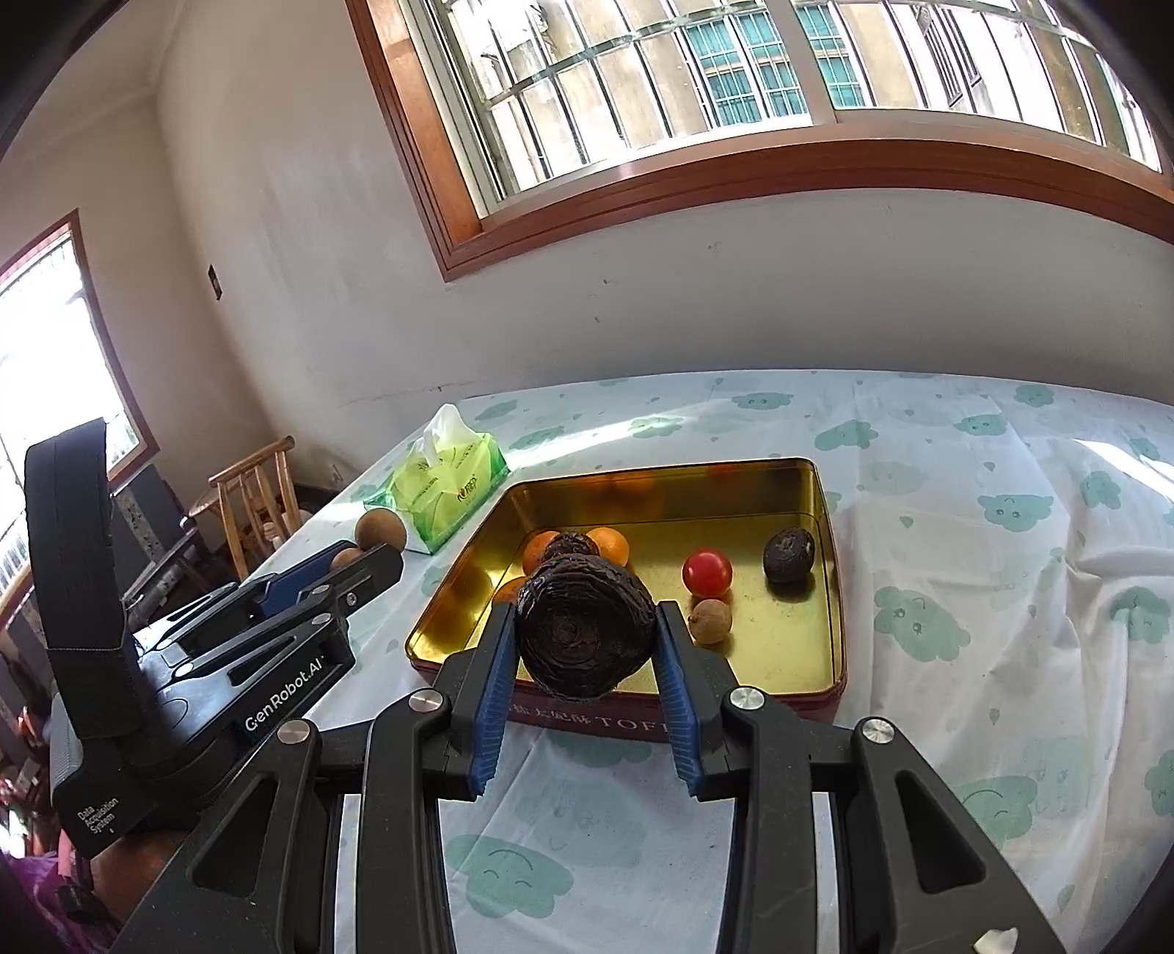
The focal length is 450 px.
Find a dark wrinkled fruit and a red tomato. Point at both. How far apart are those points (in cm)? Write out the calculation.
Dark wrinkled fruit: pixel (585, 635), depth ≈ 11.0 cm
Red tomato: pixel (706, 573), depth ≈ 26.0 cm
Offset in the image plane ≈ 7.3 cm
Depth offset = 26.0 - 11.0 = 15.0 cm
Straight-line distance = sqrt(offset in the image plane^2 + depth offset^2) = sqrt(7.3^2 + 15.0^2) = 16.7 cm
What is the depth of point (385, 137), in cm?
67.1
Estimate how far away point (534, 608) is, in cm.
11.2
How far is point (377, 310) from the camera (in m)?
1.038
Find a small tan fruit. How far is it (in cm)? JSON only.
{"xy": [710, 621], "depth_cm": 23.4}
